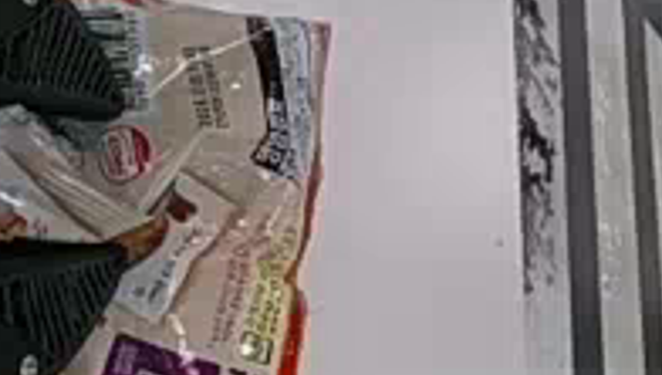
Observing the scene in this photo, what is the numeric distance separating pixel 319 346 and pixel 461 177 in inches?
6.30

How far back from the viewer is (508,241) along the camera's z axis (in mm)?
462

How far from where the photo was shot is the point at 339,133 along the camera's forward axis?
0.34 metres

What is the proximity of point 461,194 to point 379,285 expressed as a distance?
101mm

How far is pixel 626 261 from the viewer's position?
3.16 meters

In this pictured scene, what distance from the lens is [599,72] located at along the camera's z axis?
3.17 metres

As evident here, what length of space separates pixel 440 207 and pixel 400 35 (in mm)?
95

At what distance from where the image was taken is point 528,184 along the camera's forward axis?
7.865 ft

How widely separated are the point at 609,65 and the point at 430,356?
3207mm

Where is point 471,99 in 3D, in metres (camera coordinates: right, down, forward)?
(0.086, -0.054, 0.447)

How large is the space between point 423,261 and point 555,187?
2.35 m

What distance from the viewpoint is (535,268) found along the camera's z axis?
2.37 metres

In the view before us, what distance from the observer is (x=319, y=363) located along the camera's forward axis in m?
0.30

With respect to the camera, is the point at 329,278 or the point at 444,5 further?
the point at 444,5

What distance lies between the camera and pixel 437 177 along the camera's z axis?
40.2 centimetres

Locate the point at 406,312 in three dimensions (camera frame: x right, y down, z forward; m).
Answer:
(0.038, 0.061, 0.362)

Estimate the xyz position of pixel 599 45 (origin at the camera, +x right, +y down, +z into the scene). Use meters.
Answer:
(1.194, -0.631, 3.216)

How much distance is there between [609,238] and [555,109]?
2.194 feet

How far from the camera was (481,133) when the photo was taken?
0.45m
